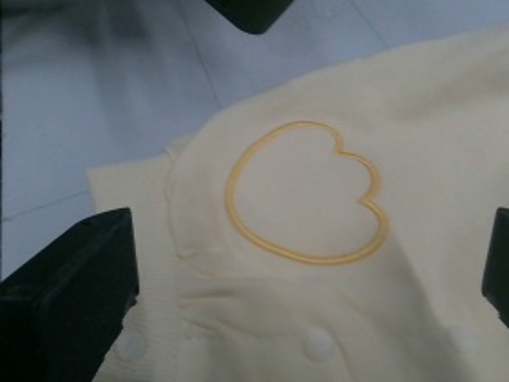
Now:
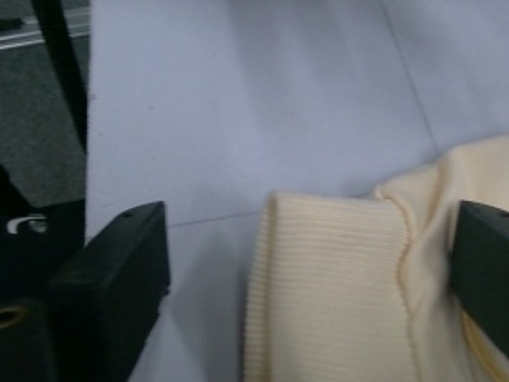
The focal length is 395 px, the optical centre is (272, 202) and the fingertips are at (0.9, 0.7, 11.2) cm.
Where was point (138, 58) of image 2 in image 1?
[34, 106]
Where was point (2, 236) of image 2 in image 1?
out of view
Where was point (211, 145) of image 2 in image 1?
[82, 150]
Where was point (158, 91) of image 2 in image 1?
[48, 124]
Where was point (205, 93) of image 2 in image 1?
[78, 119]
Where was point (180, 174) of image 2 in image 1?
[62, 172]
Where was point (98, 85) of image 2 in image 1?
[8, 127]
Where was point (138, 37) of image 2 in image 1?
[34, 93]
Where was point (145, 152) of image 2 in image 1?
[40, 163]
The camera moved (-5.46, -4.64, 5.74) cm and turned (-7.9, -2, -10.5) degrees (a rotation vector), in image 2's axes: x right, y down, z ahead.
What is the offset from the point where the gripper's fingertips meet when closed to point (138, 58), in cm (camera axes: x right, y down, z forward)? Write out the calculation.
In image 1: (34, 106)
Lens distortion: small
Corrected for the turn = (34, 106) rotated by (7.9, 2, 10.5) degrees = (68, 6)
Shift in x = 68 − 138 = -70 px
Pixels from centre = 68 − 272 = -204 px
Depth = (focal length × move right − pixels from centre × move ahead) ÷ shift = (395 × (-5.46) − (-204) × 5.74) ÷ (-70) = (-2156.7 − (-1170.96)) ÷ (-70) = -985.74 ÷ (-70) = 14.1 cm
Right of the camera = (x − centre x) × depth ÷ focal length = (138 − 272) × 14.1 ÷ 395 = -4.8 cm
Down from the camera = (y − centre y) × depth ÷ focal length = (58 − 202) × 14.1 ÷ 395 = -5.1 cm
Offset = (right, down, depth) − fingertips = (-4.8, -5.1, 14.1) − (0.9, 0.7, 11.2) = (-5.7, -5.8, 2.9) cm
Between the fingers? no
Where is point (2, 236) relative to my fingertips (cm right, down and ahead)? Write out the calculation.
In image 1: out of view, so can't triangulate
Estimated depth ≈ 21.8 cm
Right of the camera ≈ -15.1 cm
Down from the camera ≈ 1.9 cm
Offset = (right, down, depth) − fingertips = (-15.1, 1.9, 21.8) − (0.9, 0.7, 11.2) = (-16.0, 1.2, 10.6) cm
Between the fingers? no
